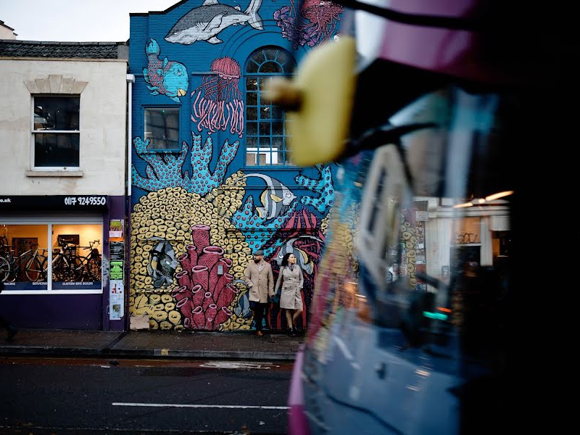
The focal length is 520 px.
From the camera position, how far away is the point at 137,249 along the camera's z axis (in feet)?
41.7

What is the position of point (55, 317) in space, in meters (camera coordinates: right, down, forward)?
(-5.70, 2.42, 12.58)

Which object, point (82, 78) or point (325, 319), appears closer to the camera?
point (325, 319)

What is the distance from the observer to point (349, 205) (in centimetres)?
285

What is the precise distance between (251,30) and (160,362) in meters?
8.25

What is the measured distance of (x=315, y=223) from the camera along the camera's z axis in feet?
41.8

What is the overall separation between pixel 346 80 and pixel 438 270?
909 mm

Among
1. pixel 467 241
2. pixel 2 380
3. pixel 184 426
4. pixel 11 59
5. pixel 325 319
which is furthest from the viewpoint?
pixel 11 59

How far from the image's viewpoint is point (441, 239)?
2.09m

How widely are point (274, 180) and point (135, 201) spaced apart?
346 cm

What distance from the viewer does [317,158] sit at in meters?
2.32

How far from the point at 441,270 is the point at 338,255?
2.92 feet

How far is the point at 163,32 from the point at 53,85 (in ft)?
9.87

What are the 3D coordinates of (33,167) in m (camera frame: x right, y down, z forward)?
(-6.27, -1.21, 12.65)

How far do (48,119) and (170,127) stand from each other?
9.93 ft

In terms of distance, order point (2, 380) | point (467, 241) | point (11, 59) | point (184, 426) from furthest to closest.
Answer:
point (11, 59)
point (2, 380)
point (184, 426)
point (467, 241)

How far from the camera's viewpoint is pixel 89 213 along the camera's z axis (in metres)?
12.7

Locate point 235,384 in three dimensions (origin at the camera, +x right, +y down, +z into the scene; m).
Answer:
(-0.84, 2.61, 8.12)

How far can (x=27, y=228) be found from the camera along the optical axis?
12802mm

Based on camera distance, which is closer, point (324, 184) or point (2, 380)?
point (2, 380)

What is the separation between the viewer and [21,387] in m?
7.51

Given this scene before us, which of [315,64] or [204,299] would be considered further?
[204,299]

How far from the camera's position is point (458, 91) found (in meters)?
1.91
